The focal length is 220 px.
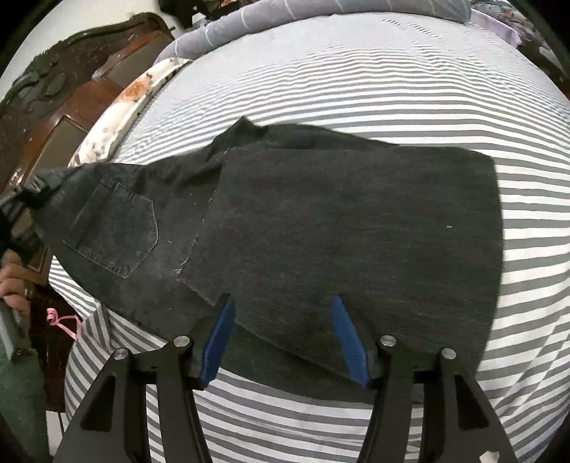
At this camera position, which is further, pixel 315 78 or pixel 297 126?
pixel 315 78

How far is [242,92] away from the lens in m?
0.32

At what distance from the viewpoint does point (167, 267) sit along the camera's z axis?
0.21 metres

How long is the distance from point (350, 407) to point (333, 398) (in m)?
0.01

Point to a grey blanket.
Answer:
(228, 28)

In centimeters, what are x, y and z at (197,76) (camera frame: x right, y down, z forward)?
(-26.0, -49.5, 48.5)

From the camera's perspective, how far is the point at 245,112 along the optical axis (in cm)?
28.1

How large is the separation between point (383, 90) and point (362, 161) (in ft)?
0.48

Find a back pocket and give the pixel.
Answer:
(114, 228)

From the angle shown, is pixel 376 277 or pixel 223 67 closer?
pixel 376 277

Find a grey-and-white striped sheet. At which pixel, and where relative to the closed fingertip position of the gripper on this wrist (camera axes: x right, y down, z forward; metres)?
[356,89], offset (0.095, -0.238, 0.099)

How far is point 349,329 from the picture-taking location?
8.3cm

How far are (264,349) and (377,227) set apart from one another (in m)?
0.12

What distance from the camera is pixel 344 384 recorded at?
0.385 feet

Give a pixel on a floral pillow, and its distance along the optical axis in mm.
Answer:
(120,106), 474 mm

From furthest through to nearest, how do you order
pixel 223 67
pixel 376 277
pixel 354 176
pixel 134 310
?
1. pixel 223 67
2. pixel 134 310
3. pixel 354 176
4. pixel 376 277

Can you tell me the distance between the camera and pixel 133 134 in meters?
0.47

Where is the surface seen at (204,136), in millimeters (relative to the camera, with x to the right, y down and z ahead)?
(-120, -157, 289)

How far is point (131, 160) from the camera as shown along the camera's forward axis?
37.7 cm

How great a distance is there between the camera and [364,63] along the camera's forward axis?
0.25 m

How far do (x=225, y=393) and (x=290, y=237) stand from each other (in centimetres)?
13.6

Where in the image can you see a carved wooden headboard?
(71,71)
